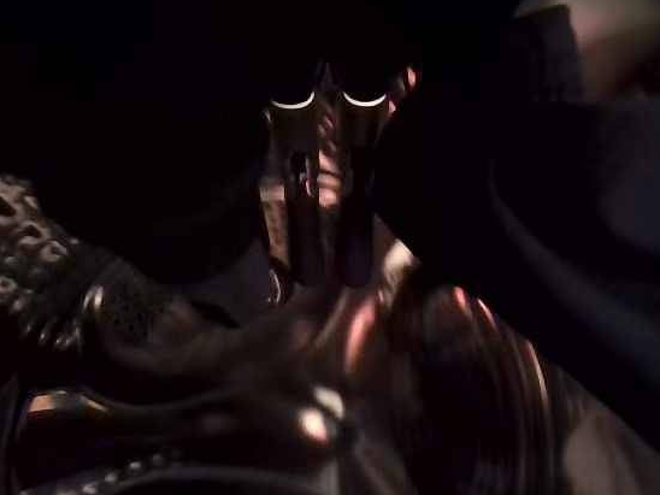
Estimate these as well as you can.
Question: i need the depth for the spot at pixel (266,278)
(in mm)
Answer: 101

Question: Range to the spot at pixel (626,145)? (in mm)
Answer: 68

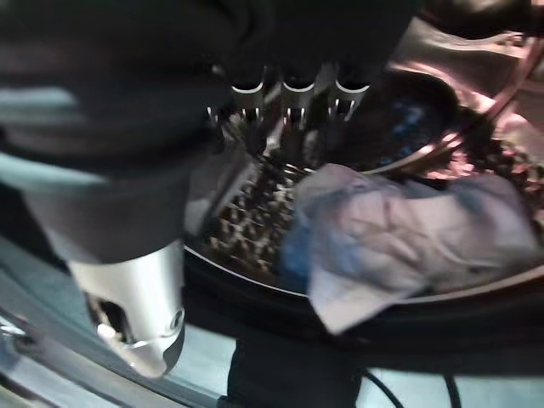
Question: i need the depth for the spot at pixel (198,70)
(in mm)
Answer: 53

Question: Range to the spot at pixel (108,23)? (in mm)
Answer: 37

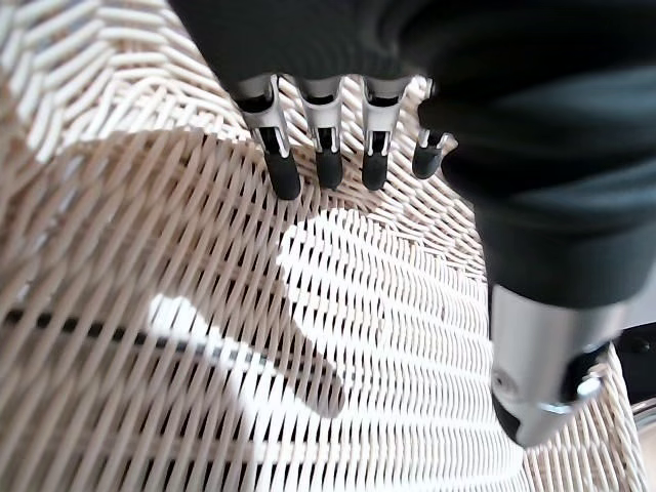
Question: i need the depth for the spot at pixel (48,422)
(in mm)
Answer: 80

Question: Range to the spot at pixel (33,282)? (in mm)
Answer: 85

